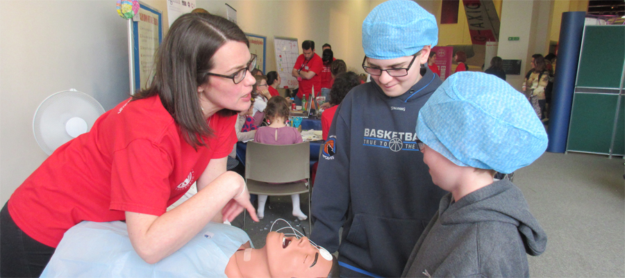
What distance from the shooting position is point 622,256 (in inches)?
112

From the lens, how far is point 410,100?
121 cm

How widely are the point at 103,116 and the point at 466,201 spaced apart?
110 centimetres

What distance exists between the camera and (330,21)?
9.51 meters

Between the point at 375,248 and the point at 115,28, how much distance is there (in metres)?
3.00

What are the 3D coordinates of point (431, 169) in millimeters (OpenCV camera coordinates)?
(317, 82, 926)

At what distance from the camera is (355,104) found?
4.21 feet

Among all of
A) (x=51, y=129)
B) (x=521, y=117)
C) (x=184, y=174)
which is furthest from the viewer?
(x=51, y=129)

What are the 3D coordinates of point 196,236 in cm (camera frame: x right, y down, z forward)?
(-36, 30, 108)

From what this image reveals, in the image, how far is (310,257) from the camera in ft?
3.61

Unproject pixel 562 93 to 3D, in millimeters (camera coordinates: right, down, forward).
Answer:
(4353, -791, 6047)

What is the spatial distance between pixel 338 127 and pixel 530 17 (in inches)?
343

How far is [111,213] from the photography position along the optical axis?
42.2 inches

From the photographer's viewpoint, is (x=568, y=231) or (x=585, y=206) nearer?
(x=568, y=231)

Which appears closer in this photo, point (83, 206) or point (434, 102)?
point (434, 102)

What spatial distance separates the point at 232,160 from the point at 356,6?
8900 mm

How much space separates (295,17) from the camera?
7.82 m

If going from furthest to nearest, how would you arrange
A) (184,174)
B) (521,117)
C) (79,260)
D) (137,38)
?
(137,38) → (184,174) → (79,260) → (521,117)

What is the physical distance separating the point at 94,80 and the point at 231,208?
2.30 metres

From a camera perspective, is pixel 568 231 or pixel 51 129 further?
pixel 568 231

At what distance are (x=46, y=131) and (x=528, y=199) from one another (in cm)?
456

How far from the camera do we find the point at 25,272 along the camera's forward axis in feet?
3.67

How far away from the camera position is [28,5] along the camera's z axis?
2029 millimetres
